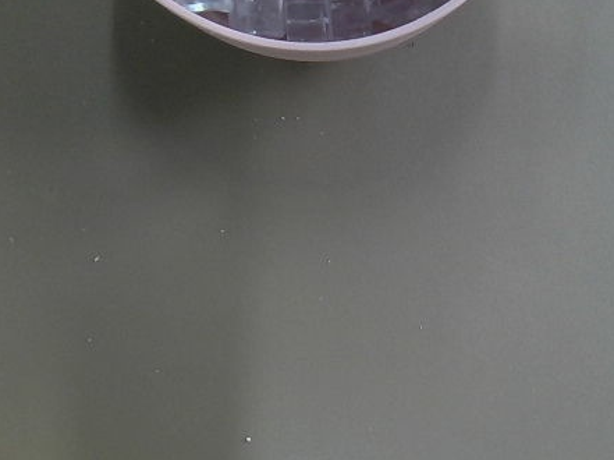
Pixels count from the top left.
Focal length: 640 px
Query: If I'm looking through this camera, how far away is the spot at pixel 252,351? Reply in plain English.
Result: I'd estimate 34.6 cm.
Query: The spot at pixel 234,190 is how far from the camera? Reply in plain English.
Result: Roughly 35.0 cm.
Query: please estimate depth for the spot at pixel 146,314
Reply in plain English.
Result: About 35.0 cm.
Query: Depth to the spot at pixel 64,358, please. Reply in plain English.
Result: Somewhere near 35.1 cm.
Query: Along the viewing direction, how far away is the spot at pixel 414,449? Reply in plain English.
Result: The depth is 33.9 cm.
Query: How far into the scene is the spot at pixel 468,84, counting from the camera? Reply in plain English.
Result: Around 34.7 cm.
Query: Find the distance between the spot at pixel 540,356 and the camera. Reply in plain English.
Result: The spot at pixel 540,356 sits about 33.8 cm away.
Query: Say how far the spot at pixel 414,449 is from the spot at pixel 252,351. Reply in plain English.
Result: Just about 10.2 cm.
